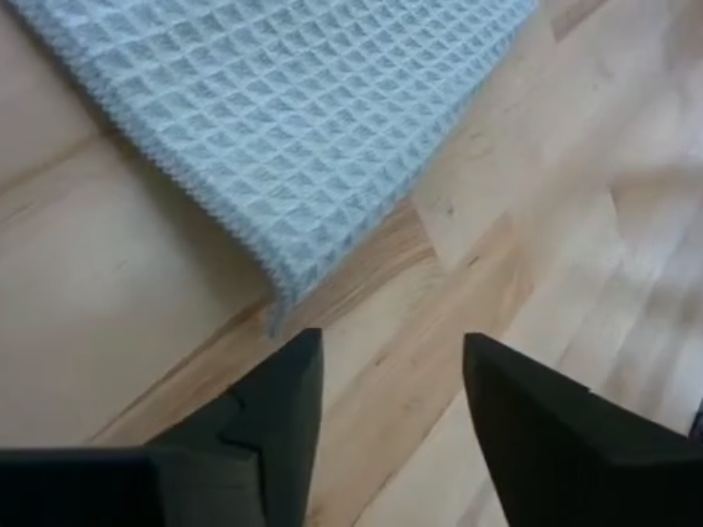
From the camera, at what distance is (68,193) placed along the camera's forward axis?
10.3 centimetres

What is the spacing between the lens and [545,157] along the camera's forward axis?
223 millimetres

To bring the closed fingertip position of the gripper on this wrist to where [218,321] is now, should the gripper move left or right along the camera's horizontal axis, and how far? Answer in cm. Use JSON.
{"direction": "left", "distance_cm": 4.5}

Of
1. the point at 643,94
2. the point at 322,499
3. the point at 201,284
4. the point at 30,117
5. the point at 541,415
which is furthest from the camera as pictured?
the point at 643,94

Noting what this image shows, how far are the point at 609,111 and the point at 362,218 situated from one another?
0.214 m

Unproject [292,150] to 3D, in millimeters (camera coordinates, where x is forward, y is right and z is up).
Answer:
(119, -15, 28)

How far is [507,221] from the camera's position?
20.5cm

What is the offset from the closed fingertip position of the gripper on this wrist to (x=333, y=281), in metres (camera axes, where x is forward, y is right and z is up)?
(0.039, -0.016, 0.014)

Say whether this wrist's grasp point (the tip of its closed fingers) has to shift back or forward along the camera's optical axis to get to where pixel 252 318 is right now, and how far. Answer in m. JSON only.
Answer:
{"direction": "forward", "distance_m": 0.022}

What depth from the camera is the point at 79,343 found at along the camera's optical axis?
105 millimetres

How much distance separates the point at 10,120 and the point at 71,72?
0.054 ft

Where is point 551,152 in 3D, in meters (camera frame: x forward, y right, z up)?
(0.227, 0.096, 0.053)

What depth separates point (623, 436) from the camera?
6.0 cm

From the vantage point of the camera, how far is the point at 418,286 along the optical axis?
0.563 ft

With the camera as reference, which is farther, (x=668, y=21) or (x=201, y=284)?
(x=668, y=21)

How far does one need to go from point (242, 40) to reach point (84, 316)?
0.079 metres

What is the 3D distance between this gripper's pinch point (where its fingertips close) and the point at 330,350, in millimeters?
42

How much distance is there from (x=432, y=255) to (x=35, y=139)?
4.93 inches

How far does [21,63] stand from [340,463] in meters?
0.135

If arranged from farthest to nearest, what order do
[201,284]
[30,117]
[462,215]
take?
1. [462,215]
2. [201,284]
3. [30,117]

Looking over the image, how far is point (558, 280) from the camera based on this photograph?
0.233m

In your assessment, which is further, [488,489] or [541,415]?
[488,489]

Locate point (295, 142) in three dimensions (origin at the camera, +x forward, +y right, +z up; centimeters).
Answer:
(12.0, -1.4, 3.1)

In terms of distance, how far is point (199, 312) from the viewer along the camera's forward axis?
0.122 metres

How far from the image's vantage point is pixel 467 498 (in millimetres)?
192

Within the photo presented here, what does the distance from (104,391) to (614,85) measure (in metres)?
0.290

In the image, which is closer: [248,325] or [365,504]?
[248,325]
